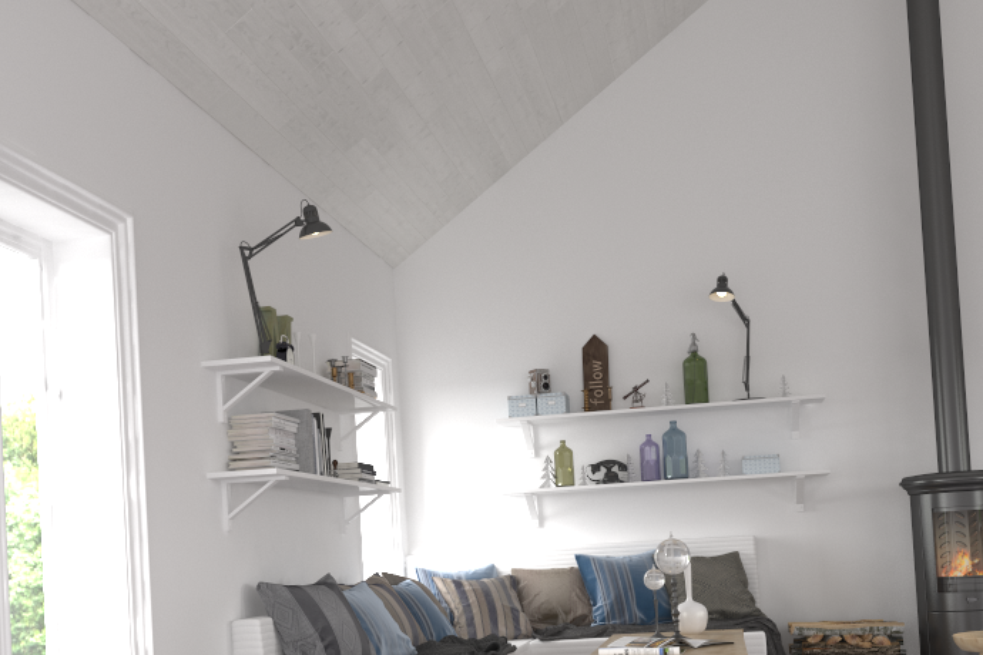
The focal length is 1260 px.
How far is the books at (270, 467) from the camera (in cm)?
494.8
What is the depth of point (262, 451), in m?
4.966
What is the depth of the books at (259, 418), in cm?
495.3
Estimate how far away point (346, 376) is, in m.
6.108
